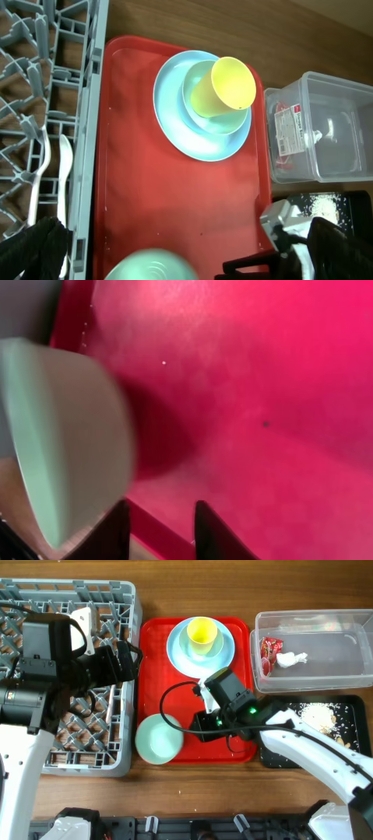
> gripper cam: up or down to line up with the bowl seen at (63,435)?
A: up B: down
A
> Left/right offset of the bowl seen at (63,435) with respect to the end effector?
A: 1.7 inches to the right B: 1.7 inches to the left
B
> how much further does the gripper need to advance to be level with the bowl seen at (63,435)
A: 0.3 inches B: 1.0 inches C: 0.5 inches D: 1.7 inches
B
